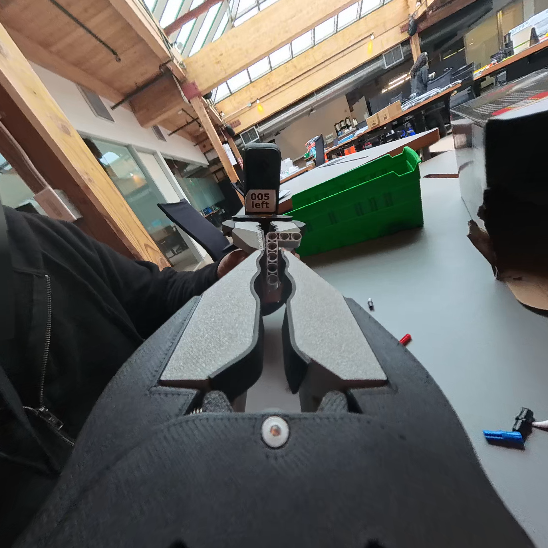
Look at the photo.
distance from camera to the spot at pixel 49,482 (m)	0.212
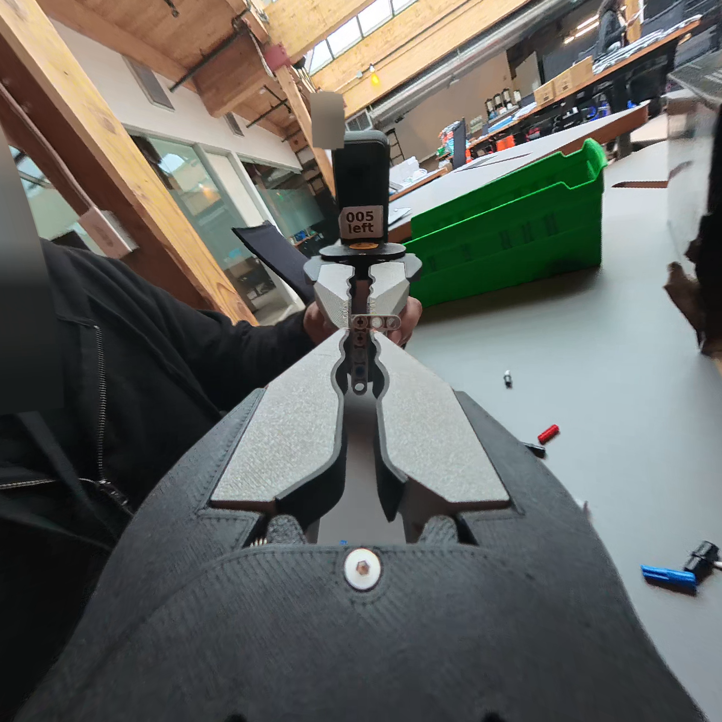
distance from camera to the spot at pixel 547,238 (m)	0.339
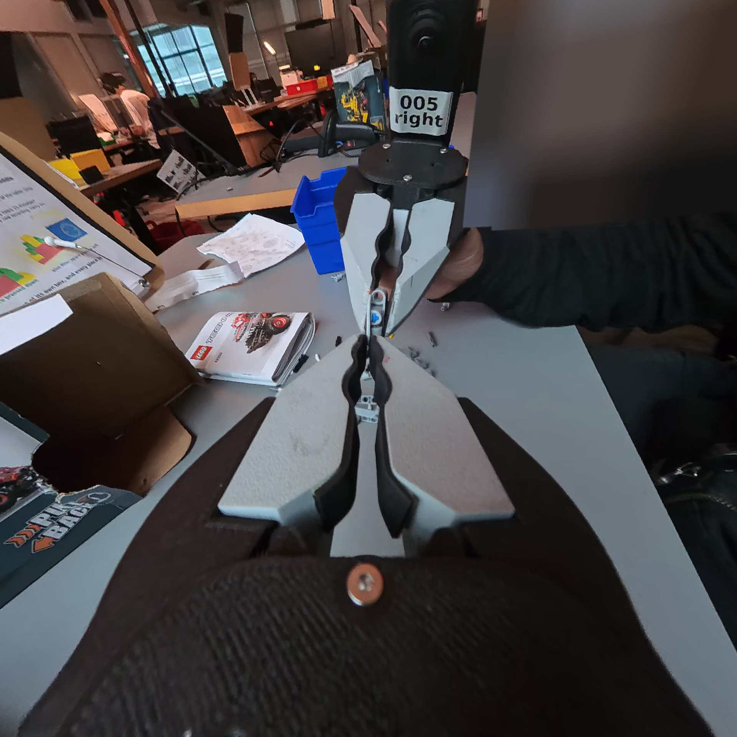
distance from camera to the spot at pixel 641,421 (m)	0.346
